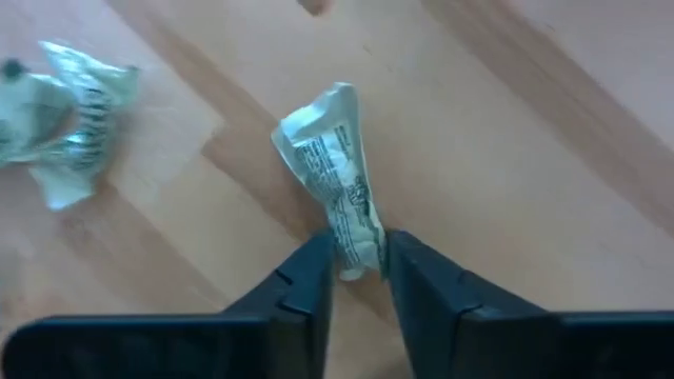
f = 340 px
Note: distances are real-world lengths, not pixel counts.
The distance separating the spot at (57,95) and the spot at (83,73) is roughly 13 millimetres.
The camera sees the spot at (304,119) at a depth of 99 millimetres.
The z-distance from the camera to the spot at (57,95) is 105 millimetres.
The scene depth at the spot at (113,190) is 116 millimetres.
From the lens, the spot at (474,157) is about 105 millimetres away.
